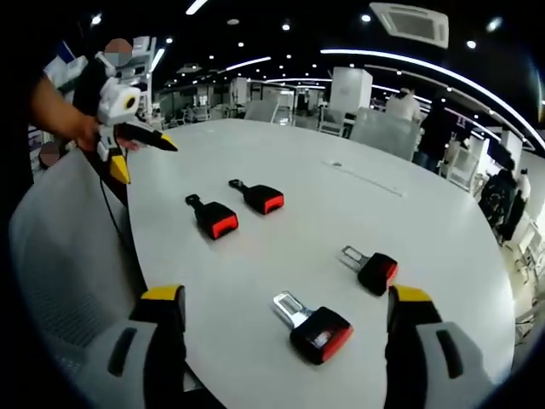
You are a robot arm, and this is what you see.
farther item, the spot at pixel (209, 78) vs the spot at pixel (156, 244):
the spot at pixel (209, 78)
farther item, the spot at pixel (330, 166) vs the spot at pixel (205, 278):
the spot at pixel (330, 166)
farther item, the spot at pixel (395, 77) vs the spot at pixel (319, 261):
the spot at pixel (395, 77)
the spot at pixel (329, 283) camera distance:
8 inches
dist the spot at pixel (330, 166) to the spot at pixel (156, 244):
21 inches
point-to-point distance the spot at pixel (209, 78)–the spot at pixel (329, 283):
289 inches
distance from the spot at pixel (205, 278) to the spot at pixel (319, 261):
6 inches
